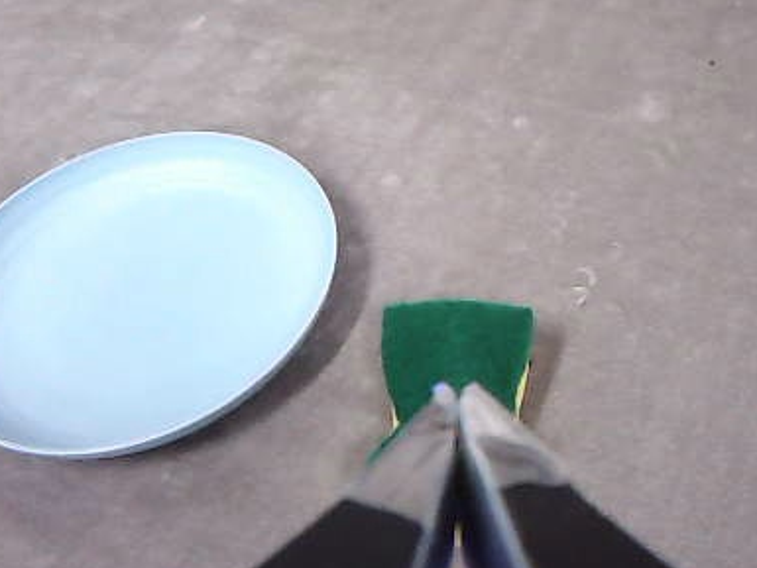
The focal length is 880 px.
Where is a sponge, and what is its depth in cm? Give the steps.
Position in the image: (459, 344)
Opposite edges: (385, 365), (529, 351)
Span in pixels = sqrt((529 - 385)^2 + (365 - 351)^2) = 145 px
Actual span ≈ 6.3 cm
Distance = focal length * actual span / span in pixels = 880 * 6.3 / 145 = 38.2 cm
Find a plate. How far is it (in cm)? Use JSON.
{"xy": [132, 295], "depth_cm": 44.7}
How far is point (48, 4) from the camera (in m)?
0.65
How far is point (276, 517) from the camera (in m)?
0.37
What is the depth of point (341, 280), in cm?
45.0
